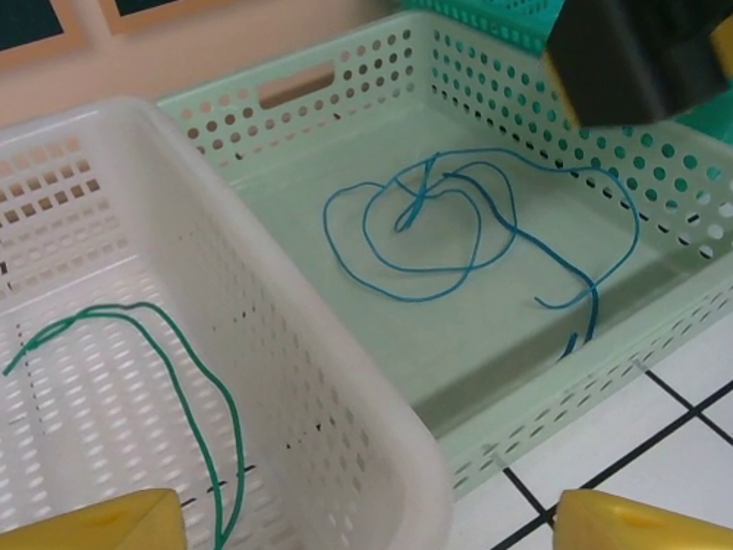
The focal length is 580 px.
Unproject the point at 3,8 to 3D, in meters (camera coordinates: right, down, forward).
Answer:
(-0.255, -0.187, 0.411)

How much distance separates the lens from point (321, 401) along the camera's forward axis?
0.720 ft

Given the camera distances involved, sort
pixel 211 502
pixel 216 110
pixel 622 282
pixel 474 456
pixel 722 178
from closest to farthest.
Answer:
pixel 474 456 → pixel 211 502 → pixel 722 178 → pixel 622 282 → pixel 216 110

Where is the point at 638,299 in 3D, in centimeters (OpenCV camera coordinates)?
(16.2, 1.5, 34.5)

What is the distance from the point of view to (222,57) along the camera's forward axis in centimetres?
50.7

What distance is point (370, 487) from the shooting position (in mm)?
198

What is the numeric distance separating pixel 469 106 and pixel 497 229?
129 mm

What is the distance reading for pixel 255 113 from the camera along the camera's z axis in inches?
17.64

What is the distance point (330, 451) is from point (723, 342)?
0.769 feet

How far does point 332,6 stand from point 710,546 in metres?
0.545

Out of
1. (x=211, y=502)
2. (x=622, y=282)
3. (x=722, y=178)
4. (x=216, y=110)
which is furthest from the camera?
(x=216, y=110)

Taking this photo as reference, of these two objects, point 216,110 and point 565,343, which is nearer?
point 565,343

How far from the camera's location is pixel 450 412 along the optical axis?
301mm

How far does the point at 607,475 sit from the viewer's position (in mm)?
271

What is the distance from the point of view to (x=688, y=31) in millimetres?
187

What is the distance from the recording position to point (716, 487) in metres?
0.262

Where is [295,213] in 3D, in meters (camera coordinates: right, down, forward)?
(-0.053, -0.045, 0.434)

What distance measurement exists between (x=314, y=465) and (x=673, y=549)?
200mm

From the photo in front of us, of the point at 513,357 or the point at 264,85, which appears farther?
the point at 264,85

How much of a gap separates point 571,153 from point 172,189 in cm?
26.2

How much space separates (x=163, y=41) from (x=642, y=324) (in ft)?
1.389

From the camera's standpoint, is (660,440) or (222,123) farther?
(222,123)

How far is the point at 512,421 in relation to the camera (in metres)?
0.206
